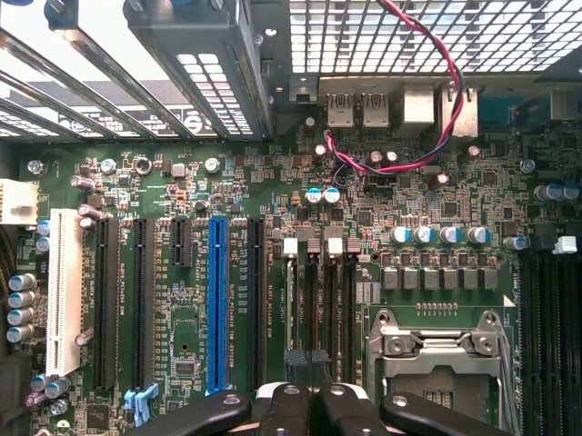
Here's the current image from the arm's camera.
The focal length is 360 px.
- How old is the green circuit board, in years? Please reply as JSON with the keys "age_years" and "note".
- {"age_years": null, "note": "The board's age can't be told from the photo."}
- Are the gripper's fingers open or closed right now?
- Closed, or very nearly.
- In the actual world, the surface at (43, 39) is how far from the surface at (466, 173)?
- 19 cm
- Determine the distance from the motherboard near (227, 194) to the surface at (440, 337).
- 14 cm
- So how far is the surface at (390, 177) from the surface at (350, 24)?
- 8 cm
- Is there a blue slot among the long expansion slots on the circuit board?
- Yes, there is.
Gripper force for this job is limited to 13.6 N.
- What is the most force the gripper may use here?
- 13.6 N
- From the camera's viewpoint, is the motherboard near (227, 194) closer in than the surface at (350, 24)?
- no
